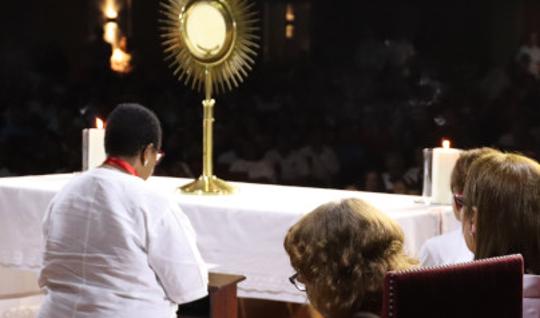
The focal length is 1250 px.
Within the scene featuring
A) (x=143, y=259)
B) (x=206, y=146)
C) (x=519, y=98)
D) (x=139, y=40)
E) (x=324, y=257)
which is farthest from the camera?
(x=139, y=40)

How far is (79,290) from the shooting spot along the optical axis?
304cm

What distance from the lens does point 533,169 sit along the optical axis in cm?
238

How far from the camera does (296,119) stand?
9655mm

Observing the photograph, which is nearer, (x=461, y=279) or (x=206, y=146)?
(x=461, y=279)

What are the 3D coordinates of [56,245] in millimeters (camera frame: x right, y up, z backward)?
(-518, -209, -3059)

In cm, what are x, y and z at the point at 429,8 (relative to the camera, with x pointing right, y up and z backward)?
(119, 112, -930)

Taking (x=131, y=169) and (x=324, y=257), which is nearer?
(x=324, y=257)

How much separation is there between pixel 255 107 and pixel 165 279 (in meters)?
6.74

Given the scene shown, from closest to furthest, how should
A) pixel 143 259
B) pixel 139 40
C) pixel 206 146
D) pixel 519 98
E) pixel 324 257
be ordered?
pixel 324 257, pixel 143 259, pixel 206 146, pixel 519 98, pixel 139 40

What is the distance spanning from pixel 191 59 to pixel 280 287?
3.30 feet

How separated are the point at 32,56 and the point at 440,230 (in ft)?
21.9

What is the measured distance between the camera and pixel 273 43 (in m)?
9.91

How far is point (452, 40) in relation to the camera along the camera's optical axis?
924 centimetres

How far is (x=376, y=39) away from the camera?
9.57 m

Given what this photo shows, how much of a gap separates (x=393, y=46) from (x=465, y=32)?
60 centimetres

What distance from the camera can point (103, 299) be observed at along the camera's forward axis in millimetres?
3028

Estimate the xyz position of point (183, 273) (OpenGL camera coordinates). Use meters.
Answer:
(-0.21, -0.28, -3.05)

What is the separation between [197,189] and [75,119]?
5.52 m

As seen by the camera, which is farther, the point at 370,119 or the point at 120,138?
the point at 370,119

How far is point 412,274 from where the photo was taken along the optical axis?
6.69 feet

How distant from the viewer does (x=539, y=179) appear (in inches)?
93.1

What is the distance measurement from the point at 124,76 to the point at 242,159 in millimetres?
1393
